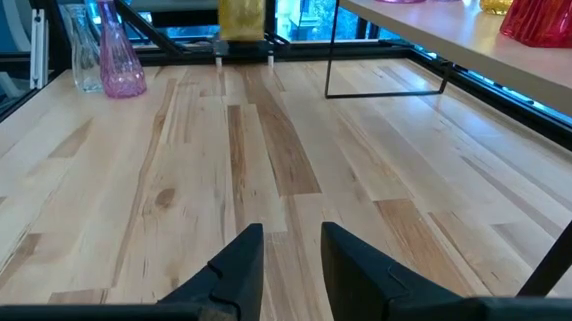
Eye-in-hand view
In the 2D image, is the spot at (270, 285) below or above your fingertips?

below

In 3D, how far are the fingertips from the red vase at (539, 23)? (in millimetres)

~235 millimetres

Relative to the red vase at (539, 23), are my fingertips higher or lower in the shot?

lower

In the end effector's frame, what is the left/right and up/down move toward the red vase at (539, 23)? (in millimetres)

right: 172 millimetres, then up: 78 millimetres

